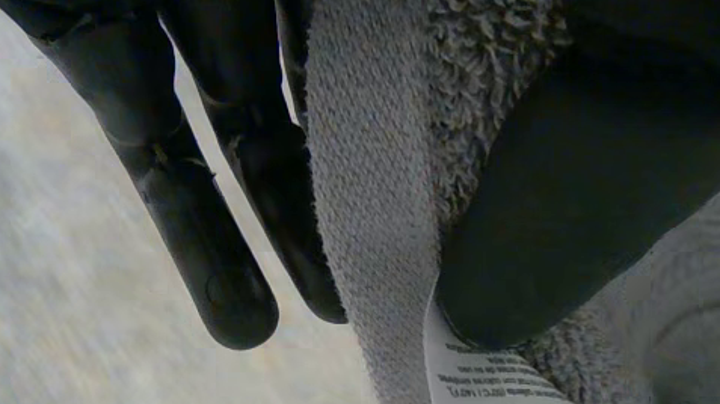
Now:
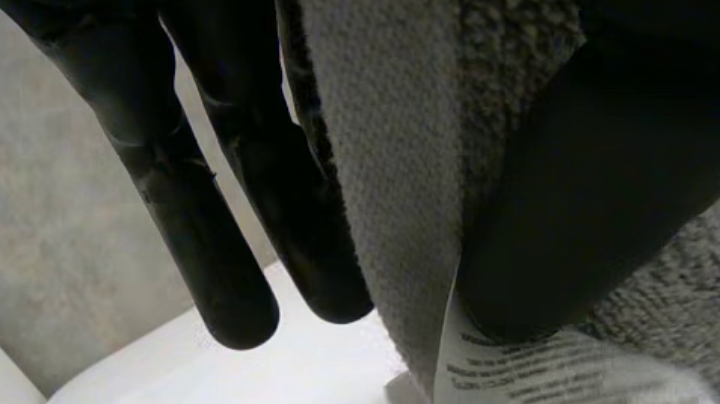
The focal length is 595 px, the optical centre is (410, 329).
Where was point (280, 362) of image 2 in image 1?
out of view
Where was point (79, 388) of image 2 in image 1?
out of view
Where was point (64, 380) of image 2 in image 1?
out of view
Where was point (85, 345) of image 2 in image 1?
out of view
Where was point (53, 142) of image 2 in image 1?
[134, 351]
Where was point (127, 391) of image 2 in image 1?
out of view
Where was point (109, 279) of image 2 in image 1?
out of view
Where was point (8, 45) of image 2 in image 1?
[112, 263]
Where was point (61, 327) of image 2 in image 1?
out of view
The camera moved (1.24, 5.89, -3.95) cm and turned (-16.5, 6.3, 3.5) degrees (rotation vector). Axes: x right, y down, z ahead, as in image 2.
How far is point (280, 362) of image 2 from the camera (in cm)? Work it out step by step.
Same point in image 1: out of view, so can't triangulate
Estimated depth ≈ 42.4 cm
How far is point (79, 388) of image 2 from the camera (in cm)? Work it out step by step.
Same point in image 1: out of view, so can't triangulate
Estimated depth ≈ 55.9 cm
